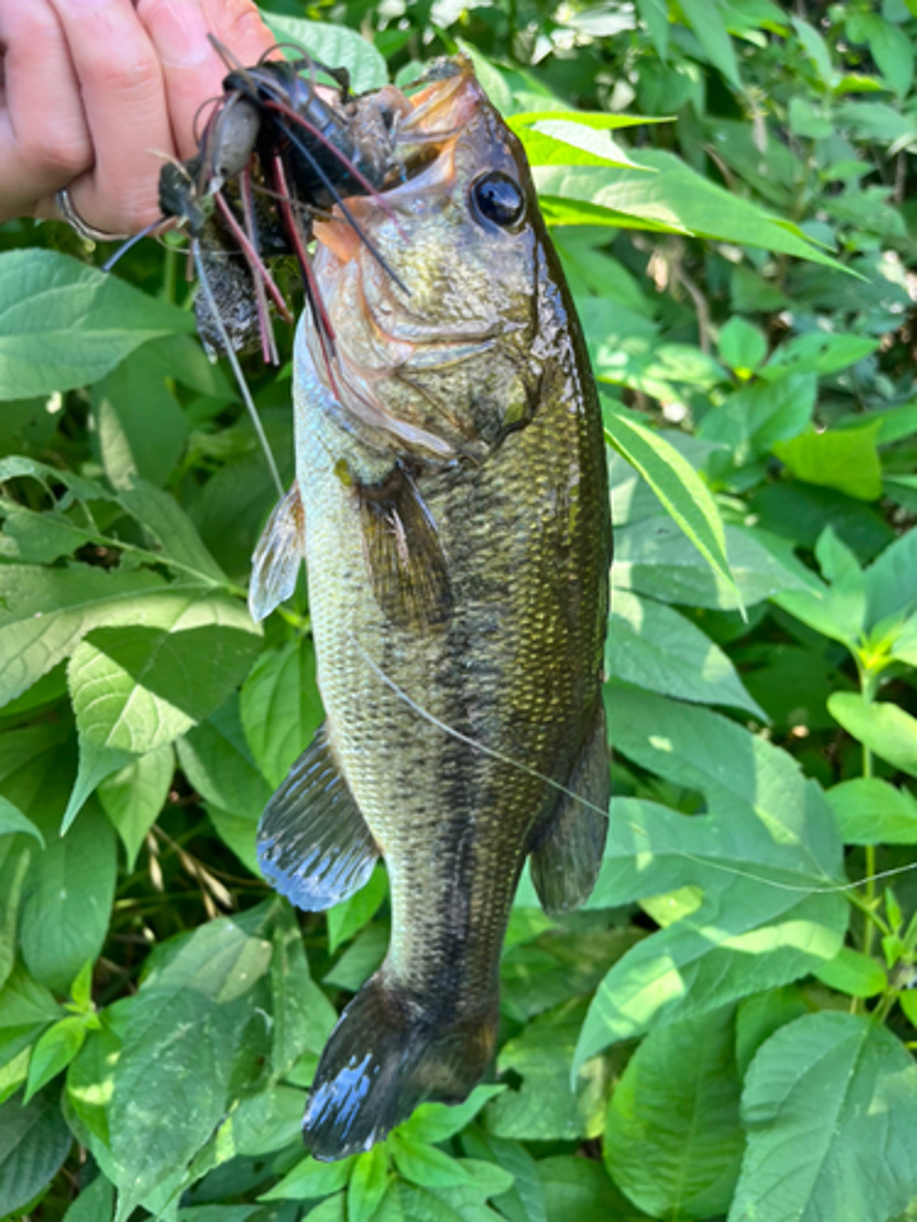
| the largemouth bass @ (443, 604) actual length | 306 millimetres |
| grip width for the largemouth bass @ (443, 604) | 100 millimetres |
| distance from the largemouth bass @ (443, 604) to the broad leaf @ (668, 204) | 146 millimetres |
